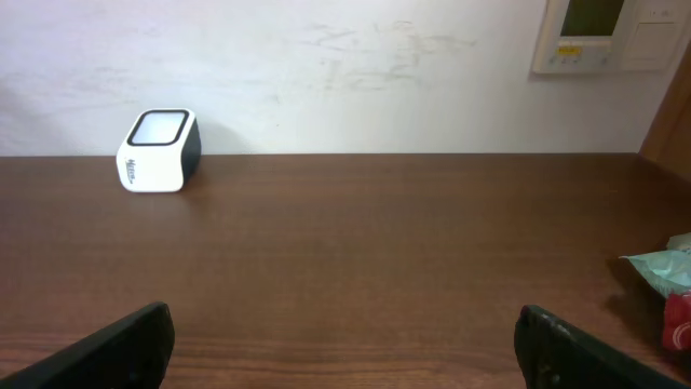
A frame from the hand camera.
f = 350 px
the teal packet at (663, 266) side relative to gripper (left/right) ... right
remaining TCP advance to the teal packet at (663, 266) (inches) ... 7.5
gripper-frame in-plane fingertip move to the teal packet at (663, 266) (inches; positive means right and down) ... 11.5, 4.8
